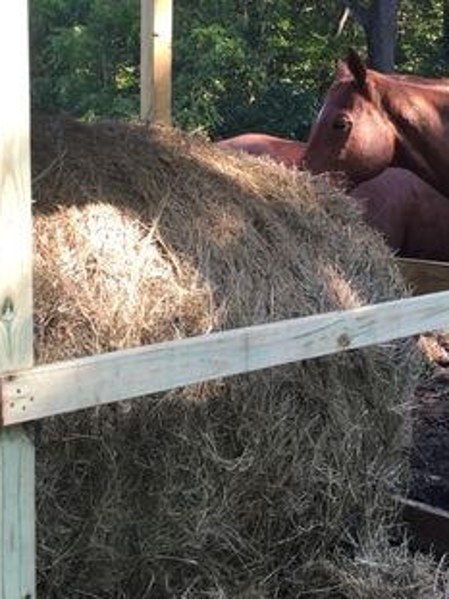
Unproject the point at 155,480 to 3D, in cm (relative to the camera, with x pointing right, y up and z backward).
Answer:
(-19, -50, -284)

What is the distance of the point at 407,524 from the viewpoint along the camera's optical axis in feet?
13.7

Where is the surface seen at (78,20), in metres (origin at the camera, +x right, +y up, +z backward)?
(-2.20, 4.19, -15.12)

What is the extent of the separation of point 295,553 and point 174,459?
73cm

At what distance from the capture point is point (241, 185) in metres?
3.44

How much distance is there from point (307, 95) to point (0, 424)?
551 inches

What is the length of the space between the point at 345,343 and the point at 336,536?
0.83m

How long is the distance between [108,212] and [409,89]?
2069 mm

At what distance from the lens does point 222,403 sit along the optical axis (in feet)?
9.77

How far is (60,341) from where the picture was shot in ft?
8.51

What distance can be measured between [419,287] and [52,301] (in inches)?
83.8

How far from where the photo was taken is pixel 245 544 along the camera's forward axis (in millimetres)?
3113

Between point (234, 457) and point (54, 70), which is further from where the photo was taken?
point (54, 70)

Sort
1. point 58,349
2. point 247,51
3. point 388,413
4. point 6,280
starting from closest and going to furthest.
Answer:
point 6,280 → point 58,349 → point 388,413 → point 247,51

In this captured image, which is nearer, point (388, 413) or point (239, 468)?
point (239, 468)

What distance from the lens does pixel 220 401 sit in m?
2.97

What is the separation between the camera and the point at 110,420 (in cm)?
271

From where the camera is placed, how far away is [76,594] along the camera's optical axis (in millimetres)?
2808

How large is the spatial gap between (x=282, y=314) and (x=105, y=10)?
11184 mm

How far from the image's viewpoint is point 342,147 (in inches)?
171

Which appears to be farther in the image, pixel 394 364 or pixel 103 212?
pixel 394 364

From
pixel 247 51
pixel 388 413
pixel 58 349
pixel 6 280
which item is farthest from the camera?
pixel 247 51

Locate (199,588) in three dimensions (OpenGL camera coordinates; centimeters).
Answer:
(-7, -86, -305)
